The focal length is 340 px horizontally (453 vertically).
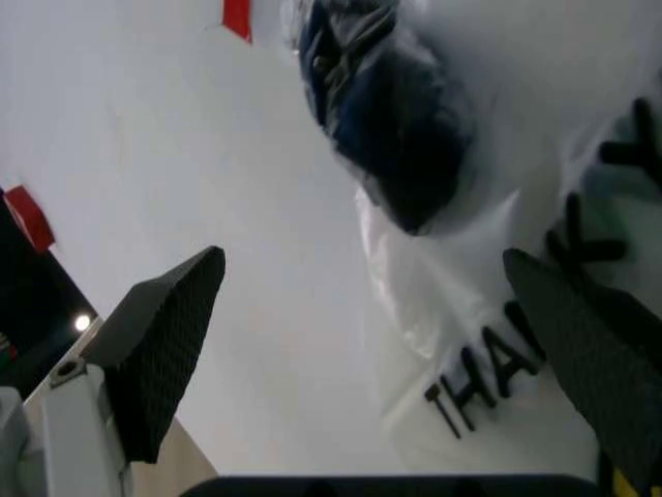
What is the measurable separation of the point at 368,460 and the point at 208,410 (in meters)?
0.40

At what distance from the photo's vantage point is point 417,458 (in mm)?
210

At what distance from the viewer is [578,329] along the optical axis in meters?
0.08

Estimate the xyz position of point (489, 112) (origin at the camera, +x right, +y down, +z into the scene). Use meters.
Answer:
(0.058, -0.037, 0.120)

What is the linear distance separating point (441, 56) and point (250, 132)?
0.15m

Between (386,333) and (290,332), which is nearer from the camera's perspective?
(386,333)

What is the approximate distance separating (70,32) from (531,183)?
0.44m

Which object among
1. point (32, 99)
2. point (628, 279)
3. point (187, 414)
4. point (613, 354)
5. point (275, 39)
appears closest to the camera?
point (613, 354)

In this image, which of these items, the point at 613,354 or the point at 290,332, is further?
the point at 290,332

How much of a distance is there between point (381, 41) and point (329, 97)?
29mm

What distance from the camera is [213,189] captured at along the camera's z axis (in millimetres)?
300

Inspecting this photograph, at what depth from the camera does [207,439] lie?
70.8cm

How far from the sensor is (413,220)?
0.14m

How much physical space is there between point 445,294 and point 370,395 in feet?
0.47

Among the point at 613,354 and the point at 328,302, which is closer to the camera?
the point at 613,354

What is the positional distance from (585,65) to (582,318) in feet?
0.19

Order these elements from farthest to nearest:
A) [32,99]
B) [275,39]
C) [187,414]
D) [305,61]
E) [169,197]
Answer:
[187,414]
[32,99]
[169,197]
[275,39]
[305,61]

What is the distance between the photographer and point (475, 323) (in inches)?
5.76

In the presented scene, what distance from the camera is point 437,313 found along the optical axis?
0.16 meters

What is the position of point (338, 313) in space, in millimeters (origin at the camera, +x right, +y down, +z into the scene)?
(8, 35, 257)

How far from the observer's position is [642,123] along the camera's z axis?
0.10 metres

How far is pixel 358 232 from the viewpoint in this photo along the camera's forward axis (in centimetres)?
21.0

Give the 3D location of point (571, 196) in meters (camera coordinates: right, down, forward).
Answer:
(0.083, -0.014, 0.114)
